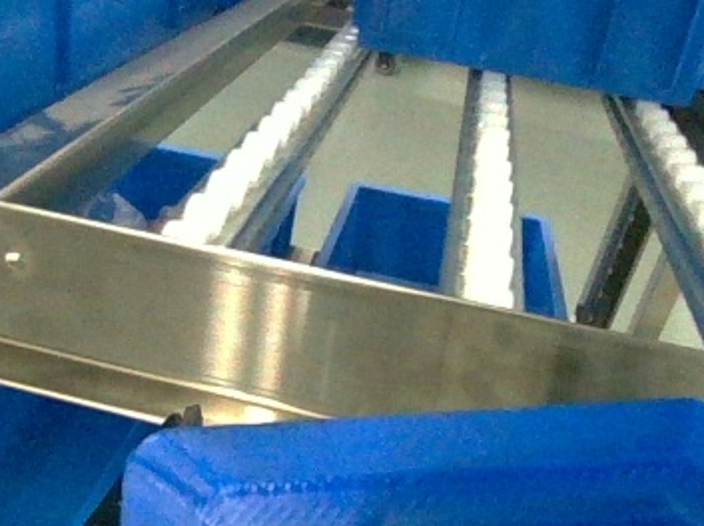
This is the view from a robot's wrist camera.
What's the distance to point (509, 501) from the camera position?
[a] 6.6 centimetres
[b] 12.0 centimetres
[a] 6.6 centimetres
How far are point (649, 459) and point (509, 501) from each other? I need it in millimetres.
12 millimetres
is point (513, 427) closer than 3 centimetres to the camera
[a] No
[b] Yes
[a] No
